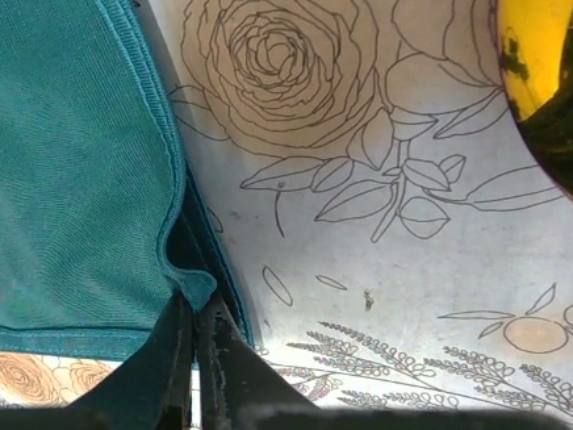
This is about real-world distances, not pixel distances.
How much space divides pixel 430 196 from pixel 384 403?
2.59 inches

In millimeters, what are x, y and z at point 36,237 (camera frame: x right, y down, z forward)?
(-71, 6, 153)

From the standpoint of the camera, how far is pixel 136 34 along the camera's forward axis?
10.7 centimetres

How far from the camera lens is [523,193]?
10.8 centimetres

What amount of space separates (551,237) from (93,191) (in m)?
0.10

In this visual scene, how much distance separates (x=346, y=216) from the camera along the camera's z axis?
0.12m

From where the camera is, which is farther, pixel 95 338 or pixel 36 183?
pixel 95 338

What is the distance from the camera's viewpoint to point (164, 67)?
112 mm

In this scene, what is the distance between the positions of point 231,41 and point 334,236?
4.6cm

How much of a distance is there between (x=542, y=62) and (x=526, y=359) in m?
0.07

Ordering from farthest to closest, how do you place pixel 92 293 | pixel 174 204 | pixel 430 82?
pixel 92 293 → pixel 174 204 → pixel 430 82

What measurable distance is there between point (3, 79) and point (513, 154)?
4.20 inches

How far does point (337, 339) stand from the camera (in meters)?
0.14

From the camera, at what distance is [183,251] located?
13.7 cm

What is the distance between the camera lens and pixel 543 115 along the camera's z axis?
85mm

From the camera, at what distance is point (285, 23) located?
101 mm

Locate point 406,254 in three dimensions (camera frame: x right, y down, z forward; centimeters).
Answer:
(2.4, 0.8, 12.2)

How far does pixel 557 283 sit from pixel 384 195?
3.7 cm

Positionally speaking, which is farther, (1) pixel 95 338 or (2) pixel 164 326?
(1) pixel 95 338

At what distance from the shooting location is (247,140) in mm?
117

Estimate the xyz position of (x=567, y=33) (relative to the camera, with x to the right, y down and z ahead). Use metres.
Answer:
(0.036, -0.024, 0.081)

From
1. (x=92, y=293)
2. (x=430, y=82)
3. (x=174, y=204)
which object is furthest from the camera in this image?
(x=92, y=293)

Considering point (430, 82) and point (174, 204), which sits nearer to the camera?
point (430, 82)
